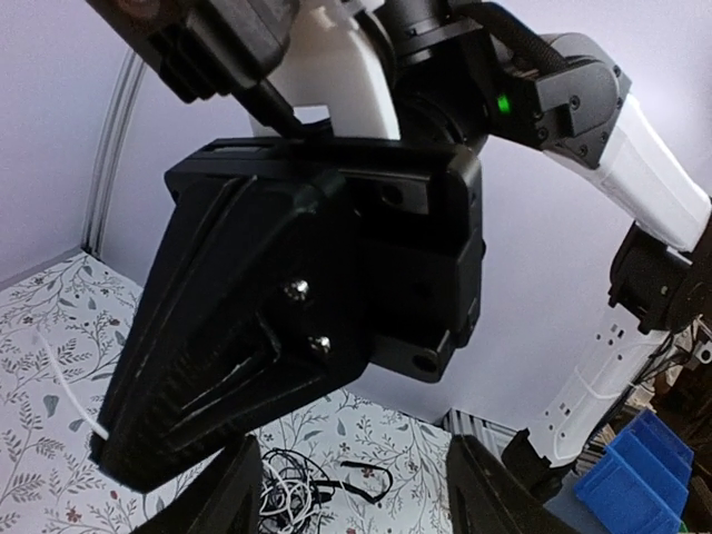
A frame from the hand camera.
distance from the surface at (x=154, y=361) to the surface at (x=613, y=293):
38 centimetres.
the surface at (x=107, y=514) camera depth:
24 centimetres.
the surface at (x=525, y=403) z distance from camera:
63 centimetres.
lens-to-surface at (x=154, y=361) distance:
7 centimetres.
